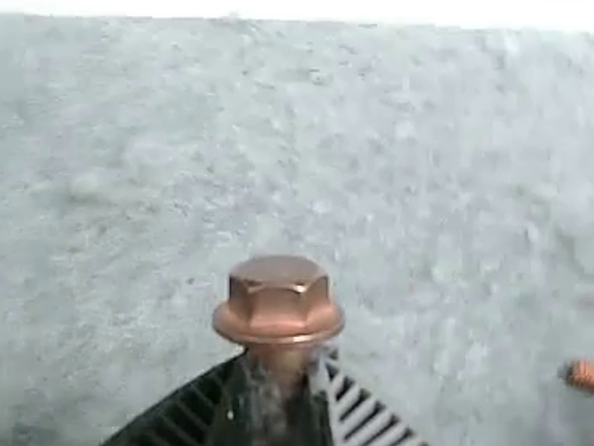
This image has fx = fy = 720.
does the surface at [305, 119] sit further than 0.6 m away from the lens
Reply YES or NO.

NO

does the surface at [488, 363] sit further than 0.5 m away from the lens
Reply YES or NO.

NO

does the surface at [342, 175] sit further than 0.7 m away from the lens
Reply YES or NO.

NO

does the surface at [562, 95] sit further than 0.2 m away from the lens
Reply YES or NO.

YES

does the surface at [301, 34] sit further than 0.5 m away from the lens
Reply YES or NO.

NO

